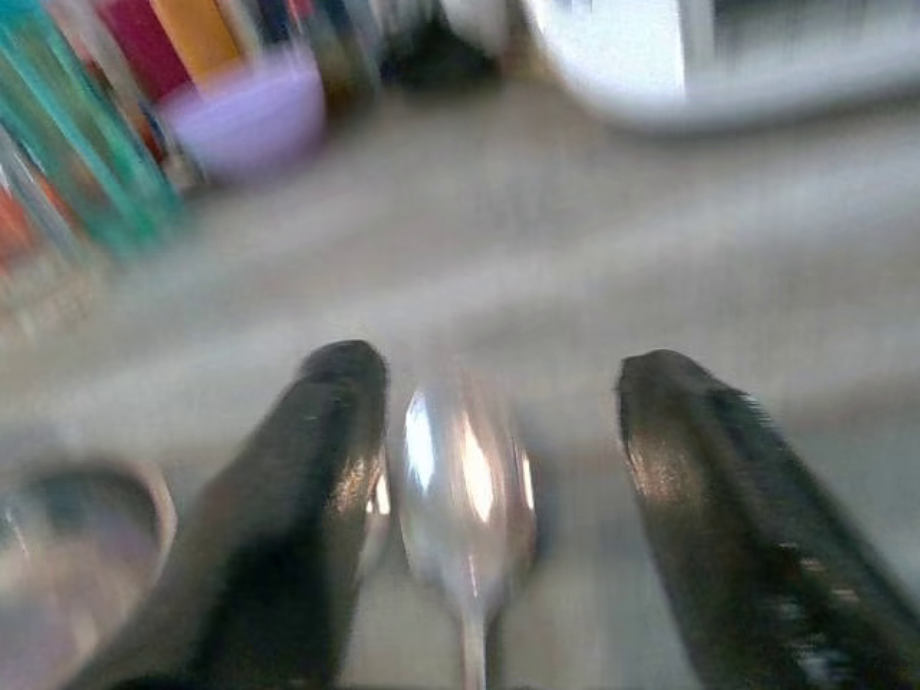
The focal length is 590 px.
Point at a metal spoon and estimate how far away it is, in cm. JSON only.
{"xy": [467, 521], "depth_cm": 15.5}
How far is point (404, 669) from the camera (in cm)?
14.3
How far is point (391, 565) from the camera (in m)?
0.17
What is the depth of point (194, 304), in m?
0.34
